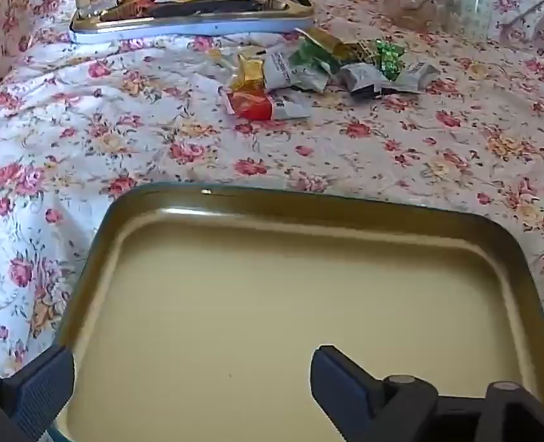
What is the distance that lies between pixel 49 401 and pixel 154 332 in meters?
0.188

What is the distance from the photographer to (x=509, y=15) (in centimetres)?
65.8

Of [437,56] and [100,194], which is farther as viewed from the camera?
[437,56]

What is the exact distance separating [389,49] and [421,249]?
265 mm

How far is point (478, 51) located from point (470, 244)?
0.374 meters

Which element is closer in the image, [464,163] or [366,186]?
[366,186]

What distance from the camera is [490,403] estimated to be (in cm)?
8.5

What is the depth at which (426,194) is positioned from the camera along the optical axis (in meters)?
0.384

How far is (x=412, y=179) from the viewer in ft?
1.306

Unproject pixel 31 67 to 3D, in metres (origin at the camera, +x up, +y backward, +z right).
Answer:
(0.185, -0.486, -0.274)

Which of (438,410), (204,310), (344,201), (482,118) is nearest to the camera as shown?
(438,410)

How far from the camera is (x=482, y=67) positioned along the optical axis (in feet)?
1.846

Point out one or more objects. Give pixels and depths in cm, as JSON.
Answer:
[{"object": "empty tin tray", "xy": [530, 312], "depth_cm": 30.8}]

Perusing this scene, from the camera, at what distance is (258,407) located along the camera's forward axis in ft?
0.868

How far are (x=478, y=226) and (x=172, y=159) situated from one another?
0.832ft

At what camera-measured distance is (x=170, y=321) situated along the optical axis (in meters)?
0.299

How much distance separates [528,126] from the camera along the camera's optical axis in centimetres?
48.8

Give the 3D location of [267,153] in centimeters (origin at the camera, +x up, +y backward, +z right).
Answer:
(5.7, -40.4, -0.3)
